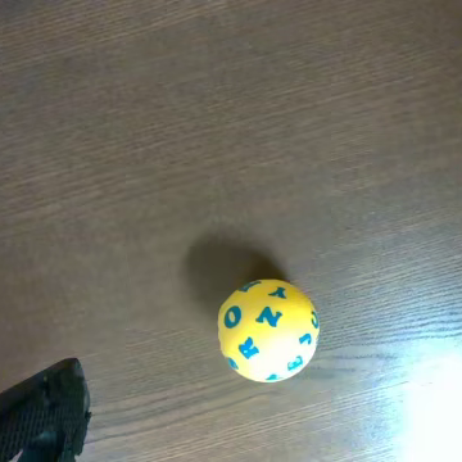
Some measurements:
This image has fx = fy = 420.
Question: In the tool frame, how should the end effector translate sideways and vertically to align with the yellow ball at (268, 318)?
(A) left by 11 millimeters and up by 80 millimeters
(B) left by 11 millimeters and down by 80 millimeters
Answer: B

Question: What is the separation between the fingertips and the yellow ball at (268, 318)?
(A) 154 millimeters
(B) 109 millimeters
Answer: A

